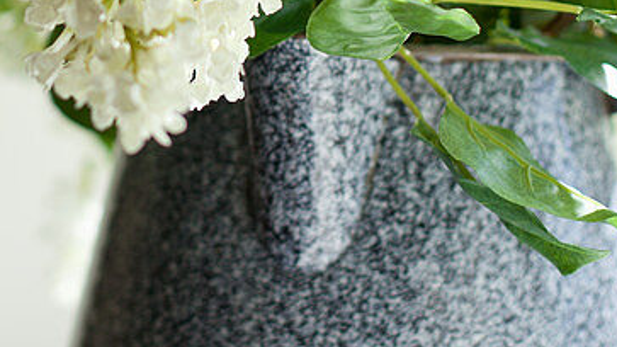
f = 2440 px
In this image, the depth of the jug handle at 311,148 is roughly 33 inches.
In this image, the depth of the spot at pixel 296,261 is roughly 34 inches.
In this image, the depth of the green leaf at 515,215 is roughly 30 inches.
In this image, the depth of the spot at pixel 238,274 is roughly 34 inches.
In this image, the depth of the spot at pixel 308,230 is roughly 33 inches.
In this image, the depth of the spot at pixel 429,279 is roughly 34 inches.
